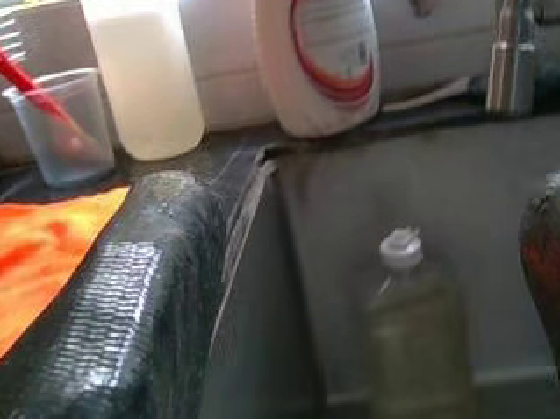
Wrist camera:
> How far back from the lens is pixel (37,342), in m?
0.063
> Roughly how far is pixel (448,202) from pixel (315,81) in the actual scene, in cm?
13.5
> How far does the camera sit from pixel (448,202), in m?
0.516
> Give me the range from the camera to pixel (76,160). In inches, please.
20.7
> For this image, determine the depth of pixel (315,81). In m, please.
0.496
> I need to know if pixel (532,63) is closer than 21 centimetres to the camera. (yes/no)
No.
